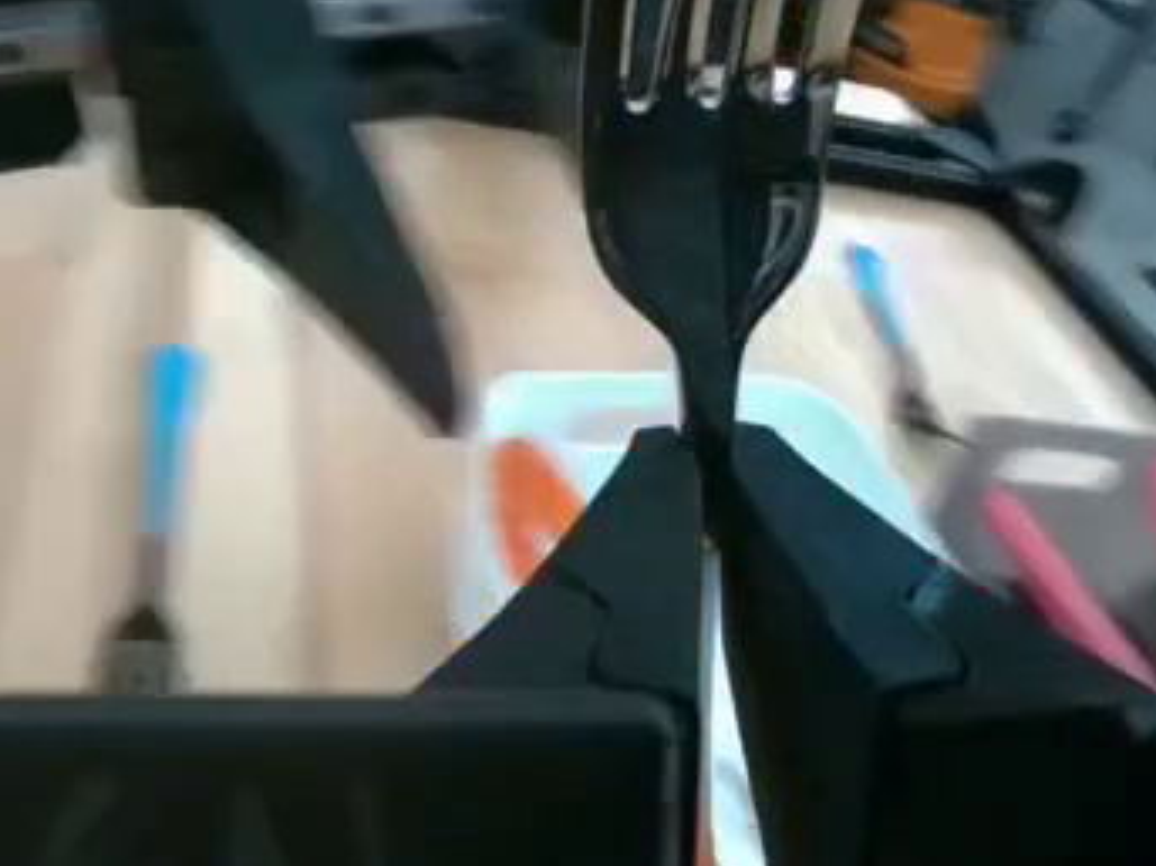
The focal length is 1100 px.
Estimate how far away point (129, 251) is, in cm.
45.8
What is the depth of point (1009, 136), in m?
3.418
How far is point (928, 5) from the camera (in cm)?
302.1
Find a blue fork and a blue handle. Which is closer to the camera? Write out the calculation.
Blue fork: at (702, 126), depth ≈ 10.6 cm
Blue handle: at (176, 362), depth ≈ 41.2 cm
Comparison: 10.6 < 41.2
Closer to the camera: blue fork
